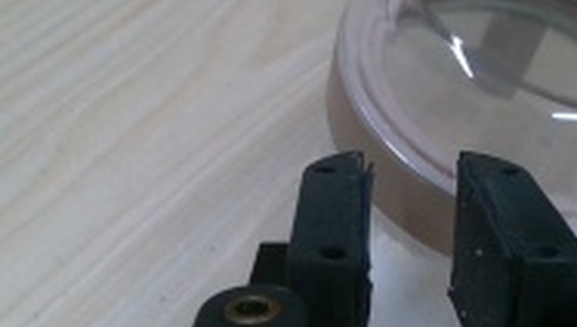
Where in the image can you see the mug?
(553, 94)

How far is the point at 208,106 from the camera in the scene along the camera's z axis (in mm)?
242

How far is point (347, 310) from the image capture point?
0.079m

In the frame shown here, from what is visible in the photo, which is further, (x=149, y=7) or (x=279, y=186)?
(x=149, y=7)

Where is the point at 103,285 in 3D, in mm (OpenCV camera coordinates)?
(-53, 35, 198)

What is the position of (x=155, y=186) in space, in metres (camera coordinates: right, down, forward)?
(-0.042, 0.008, 0.220)

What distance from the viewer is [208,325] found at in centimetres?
7.1

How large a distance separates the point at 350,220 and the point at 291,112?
0.156 meters

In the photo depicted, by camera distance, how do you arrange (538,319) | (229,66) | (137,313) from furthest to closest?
(229,66), (137,313), (538,319)

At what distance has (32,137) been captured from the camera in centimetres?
22.9

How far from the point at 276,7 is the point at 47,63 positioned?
0.088m

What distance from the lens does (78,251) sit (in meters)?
0.204

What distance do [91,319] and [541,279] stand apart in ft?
0.482

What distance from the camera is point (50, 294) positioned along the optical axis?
7.69 inches

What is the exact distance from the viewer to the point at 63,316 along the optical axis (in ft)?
0.629

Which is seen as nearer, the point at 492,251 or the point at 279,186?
the point at 492,251

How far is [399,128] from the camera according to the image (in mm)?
118

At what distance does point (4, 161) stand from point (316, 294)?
6.74 inches
